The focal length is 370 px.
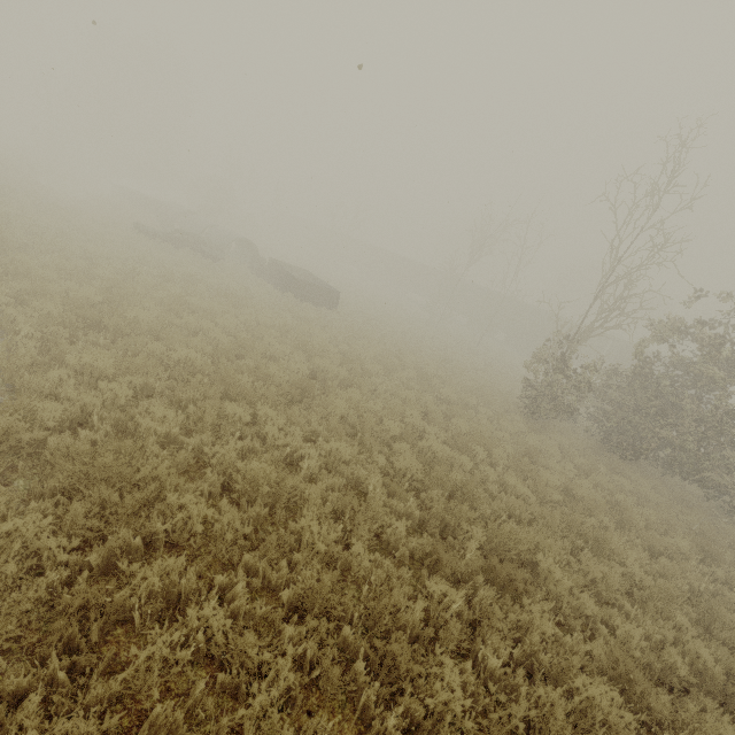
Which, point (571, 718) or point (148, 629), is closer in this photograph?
point (148, 629)

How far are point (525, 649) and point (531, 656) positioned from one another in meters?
0.18

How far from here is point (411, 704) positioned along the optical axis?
3527mm

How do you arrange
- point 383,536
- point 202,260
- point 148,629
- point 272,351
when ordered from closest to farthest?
point 148,629, point 383,536, point 272,351, point 202,260

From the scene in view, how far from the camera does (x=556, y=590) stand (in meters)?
5.64

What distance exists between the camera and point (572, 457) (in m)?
12.3

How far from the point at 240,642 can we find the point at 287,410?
16.3 feet

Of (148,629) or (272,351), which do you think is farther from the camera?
(272,351)

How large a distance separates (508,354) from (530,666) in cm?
3220

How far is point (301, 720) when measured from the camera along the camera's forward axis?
331cm

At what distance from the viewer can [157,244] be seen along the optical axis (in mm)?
19844

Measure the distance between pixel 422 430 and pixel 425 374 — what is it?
16.2 ft

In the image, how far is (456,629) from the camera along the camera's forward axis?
4434 millimetres

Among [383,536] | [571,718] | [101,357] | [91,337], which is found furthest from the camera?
[91,337]

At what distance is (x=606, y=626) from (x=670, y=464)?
1045cm

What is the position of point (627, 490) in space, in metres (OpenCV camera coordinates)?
(7.94, 3.77, 11.21)

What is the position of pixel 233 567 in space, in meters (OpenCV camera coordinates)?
(-1.61, 2.42, 4.43)

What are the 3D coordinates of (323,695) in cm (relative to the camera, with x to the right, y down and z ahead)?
(-43, 317, 356)

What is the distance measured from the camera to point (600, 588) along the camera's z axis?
21.2 ft

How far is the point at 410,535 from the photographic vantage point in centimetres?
621

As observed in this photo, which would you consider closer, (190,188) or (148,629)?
(148,629)

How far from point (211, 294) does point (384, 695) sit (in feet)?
47.5
